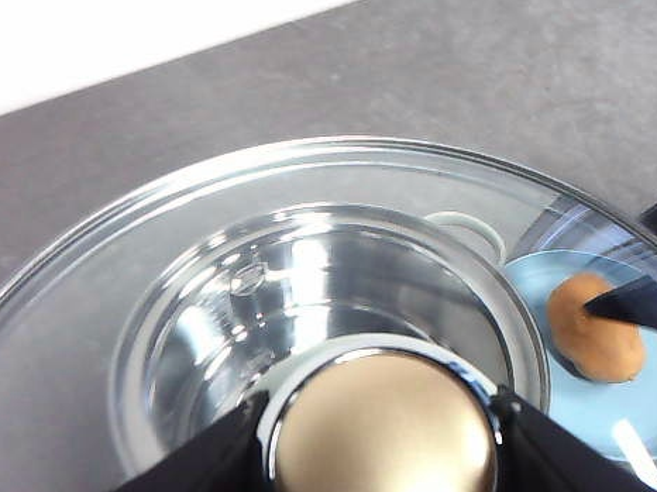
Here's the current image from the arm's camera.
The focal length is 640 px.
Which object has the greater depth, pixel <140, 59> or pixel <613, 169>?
pixel <140, 59>
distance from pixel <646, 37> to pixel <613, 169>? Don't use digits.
twenty-nine centimetres
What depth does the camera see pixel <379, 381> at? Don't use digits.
eleven centimetres
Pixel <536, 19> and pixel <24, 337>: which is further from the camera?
pixel <536, 19>
